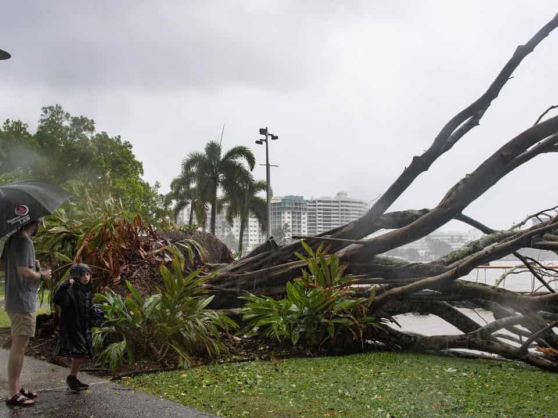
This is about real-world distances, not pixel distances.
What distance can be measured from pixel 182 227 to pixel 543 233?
6389 mm

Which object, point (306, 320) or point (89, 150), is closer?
point (306, 320)

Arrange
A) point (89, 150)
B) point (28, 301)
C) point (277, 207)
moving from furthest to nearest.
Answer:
point (277, 207)
point (89, 150)
point (28, 301)

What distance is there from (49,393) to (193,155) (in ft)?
119

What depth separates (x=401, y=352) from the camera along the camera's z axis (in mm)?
7569

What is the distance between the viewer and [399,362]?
6.77 meters

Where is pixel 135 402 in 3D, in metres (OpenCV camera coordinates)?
(-1.20, 1.61, 4.83)

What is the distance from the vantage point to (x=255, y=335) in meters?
7.99

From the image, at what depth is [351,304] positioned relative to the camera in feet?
24.2

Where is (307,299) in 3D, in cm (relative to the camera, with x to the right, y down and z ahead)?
(36, 117, 745)

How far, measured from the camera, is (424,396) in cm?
503

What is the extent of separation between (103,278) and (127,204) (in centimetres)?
2259

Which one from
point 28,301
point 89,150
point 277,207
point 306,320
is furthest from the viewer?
point 277,207

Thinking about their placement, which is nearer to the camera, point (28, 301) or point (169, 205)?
point (28, 301)

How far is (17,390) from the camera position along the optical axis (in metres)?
4.85

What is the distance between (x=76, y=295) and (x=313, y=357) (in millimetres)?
3086

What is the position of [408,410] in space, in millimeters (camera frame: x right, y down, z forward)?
(1023, 1589, 4531)

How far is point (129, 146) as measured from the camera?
1483 inches

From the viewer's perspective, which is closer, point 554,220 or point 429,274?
point 554,220

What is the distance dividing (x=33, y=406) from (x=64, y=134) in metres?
34.0

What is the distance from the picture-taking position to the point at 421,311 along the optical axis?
800 centimetres

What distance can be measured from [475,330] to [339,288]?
1817 millimetres

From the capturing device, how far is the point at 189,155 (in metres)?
41.0
